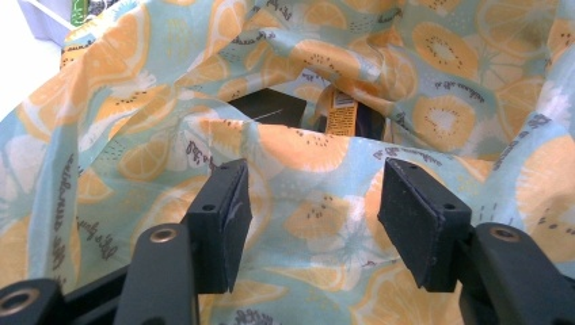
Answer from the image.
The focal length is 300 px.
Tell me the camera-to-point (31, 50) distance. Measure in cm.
27.3

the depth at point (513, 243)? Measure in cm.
5.9

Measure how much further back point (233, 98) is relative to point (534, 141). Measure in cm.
9.1

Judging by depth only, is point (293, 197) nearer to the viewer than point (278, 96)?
Yes.

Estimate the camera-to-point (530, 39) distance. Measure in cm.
15.9

